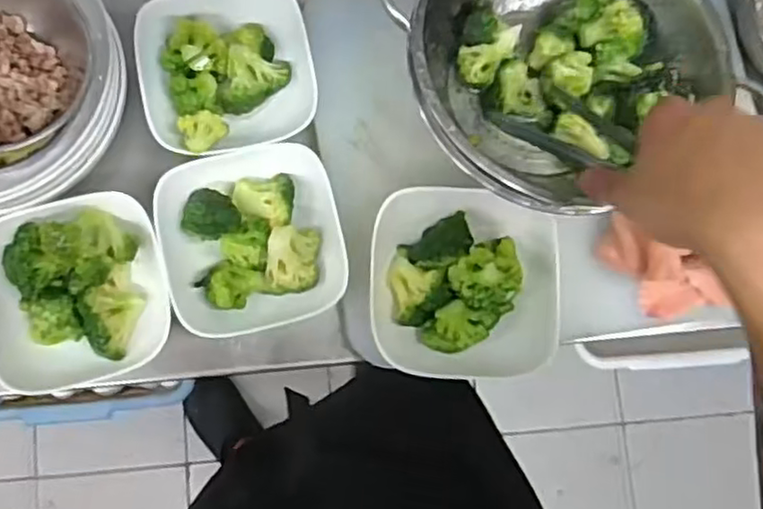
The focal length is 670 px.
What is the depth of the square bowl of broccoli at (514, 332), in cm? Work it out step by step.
Opposite edges: (465, 187), (465, 380)
True span ≈ 15.4 cm
Span in pixels = 380 - 187 = 193 px
Depth = focal length × true span / span in pixels = 670 × 15.4 / 193 = 53.5 cm
